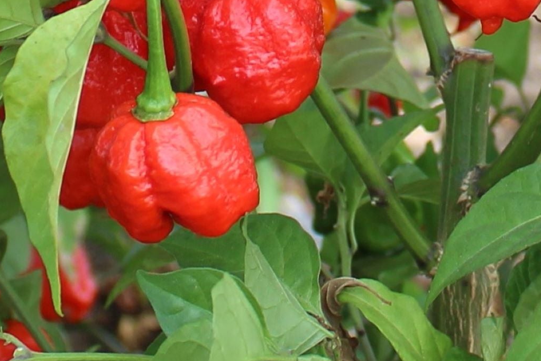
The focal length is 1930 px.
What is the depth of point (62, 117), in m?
0.393
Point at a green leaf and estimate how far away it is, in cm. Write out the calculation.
Pixel: (47, 118)
Edge pixels: (56, 308), (63, 13)
Apparent size = √((63 − 56)² + (308 − 13)²) = 295 px
True size ≈ 6.1 cm
Depth = focal length × true size ÷ apparent size = 1930 × 6.1 ÷ 295 = 39.9 cm
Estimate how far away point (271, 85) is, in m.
0.459
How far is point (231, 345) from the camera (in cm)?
39.5
